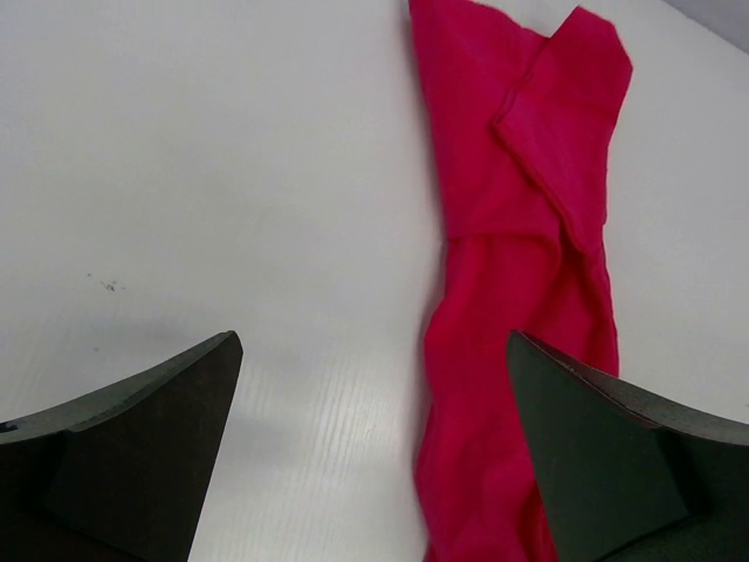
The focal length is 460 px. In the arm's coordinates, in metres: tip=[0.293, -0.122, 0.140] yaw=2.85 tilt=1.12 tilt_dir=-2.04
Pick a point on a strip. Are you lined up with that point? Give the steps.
Strip: at (515, 293)
Where the gripper would land, going straight down: (301, 361)
Error right in the picture ≈ 0.137 m
Error up in the picture ≈ 0.044 m
Picture right, in the arm's axes = (cos(yaw), sin(yaw)) = (cos(2.85), sin(2.85)) = (-0.958, 0.287)
Picture up, in the arm's axes = (-sin(yaw), cos(yaw)) = (-0.287, -0.958)
Move = error right × picture right + error up × picture up = 0.137 × (-0.958, 0.287) + 0.044 × (-0.287, -0.958) = (-0.144, -0.003) m
New position = tip + move = (0.293, -0.122) + (-0.144, -0.003) = (0.149, -0.125) m
Distance to move = √((-0.144)² + (-0.003)²) = 0.144 m
Lined up (within 0.02 m)? 0.144 ≥ 0.02, so no
